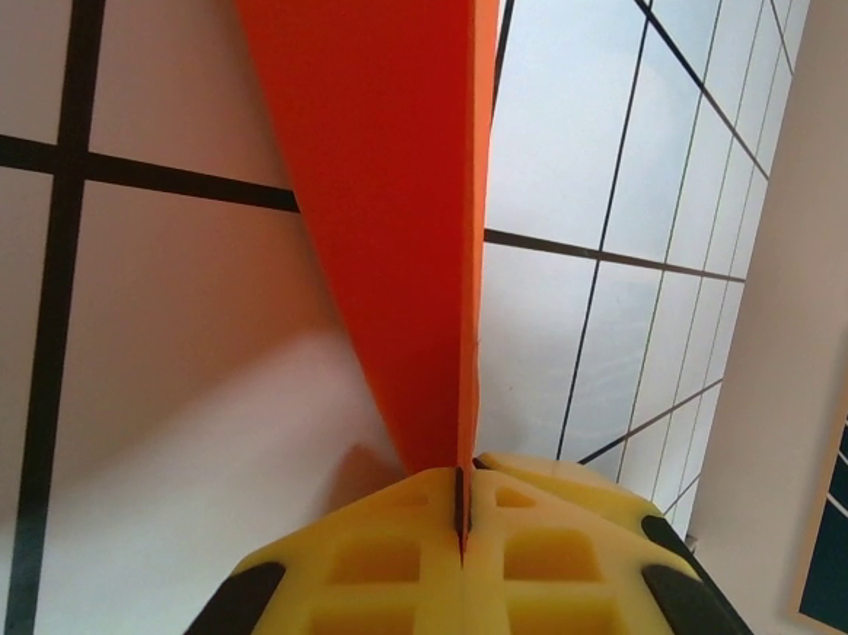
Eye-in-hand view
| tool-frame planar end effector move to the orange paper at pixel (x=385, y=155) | 1 cm left, then 5 cm up |
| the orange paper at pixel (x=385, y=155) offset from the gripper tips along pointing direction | 3 cm |
